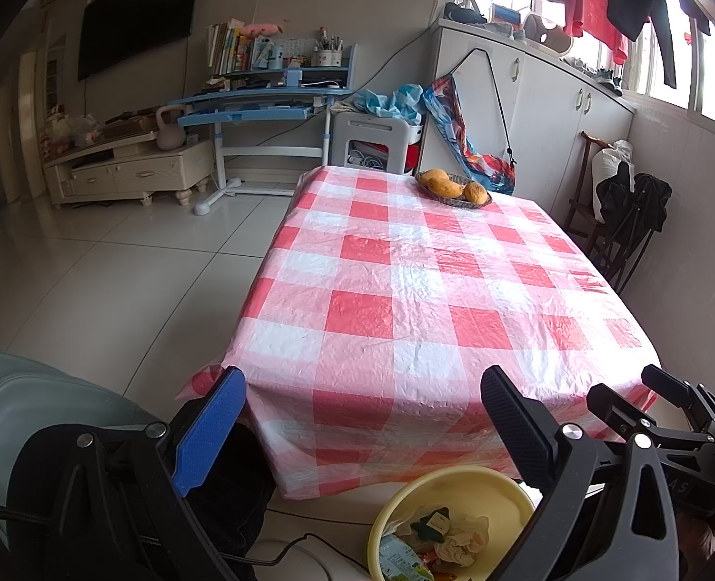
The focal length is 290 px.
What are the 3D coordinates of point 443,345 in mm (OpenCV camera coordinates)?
(71, 46, 231)

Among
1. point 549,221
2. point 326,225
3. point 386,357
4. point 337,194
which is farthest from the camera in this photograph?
point 549,221

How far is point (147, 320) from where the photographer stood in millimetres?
735

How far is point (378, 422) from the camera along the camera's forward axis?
206 mm

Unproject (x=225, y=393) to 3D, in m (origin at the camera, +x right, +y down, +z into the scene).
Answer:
(-0.049, 0.038, 0.095)

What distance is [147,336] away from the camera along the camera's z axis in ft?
2.269

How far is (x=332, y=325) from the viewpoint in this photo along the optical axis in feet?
0.775

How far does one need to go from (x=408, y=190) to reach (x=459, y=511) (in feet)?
1.869

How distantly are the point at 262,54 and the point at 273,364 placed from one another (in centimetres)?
154.0

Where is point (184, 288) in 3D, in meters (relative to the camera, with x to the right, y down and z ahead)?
(-0.581, -0.006, 0.863)

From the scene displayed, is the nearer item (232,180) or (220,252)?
(220,252)

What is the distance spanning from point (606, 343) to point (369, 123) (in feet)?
3.911

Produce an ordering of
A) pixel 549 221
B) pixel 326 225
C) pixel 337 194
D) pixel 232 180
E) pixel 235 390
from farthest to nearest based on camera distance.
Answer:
1. pixel 232 180
2. pixel 549 221
3. pixel 337 194
4. pixel 326 225
5. pixel 235 390

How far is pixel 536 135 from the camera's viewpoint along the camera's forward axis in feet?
3.524

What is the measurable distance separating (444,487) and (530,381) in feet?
0.755

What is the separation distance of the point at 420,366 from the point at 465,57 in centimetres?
133.2

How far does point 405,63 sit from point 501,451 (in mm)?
1564

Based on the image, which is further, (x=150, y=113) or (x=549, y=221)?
(x=150, y=113)

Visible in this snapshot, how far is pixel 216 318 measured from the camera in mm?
781

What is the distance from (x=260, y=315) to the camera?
23.3cm

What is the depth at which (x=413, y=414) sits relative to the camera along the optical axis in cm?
19.6

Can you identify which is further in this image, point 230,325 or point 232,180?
point 232,180

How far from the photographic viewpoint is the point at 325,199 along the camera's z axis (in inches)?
16.87
